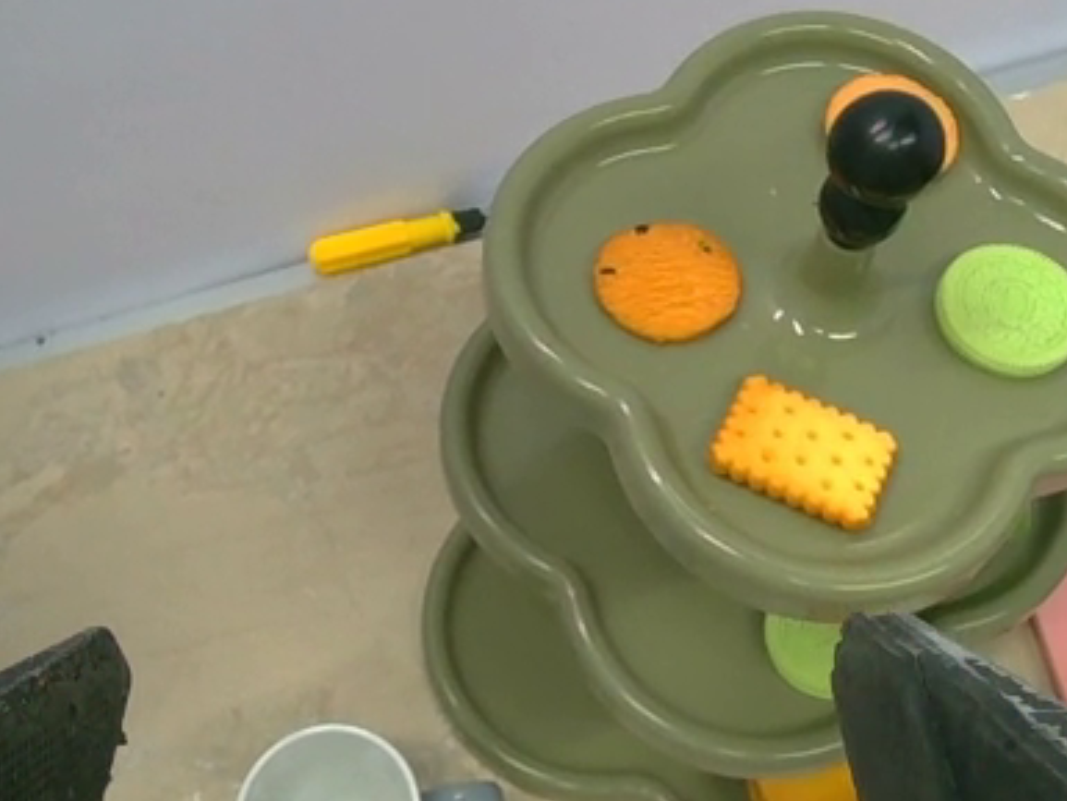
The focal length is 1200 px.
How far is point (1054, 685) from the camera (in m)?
0.557
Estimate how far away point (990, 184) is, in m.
0.379
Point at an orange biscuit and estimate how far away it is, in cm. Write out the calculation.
Position in the image: (799, 450)
Endpoints: (723, 418), (883, 488)
Span in pixels = sqrt((883 - 723)**2 + (488 - 418)**2) = 175 px
Physical span ~ 4.7 cm
Depth = focal length * physical span / span in pixels = 1200 * 4.7 / 175 = 32.2 cm
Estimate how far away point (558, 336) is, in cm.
34.3
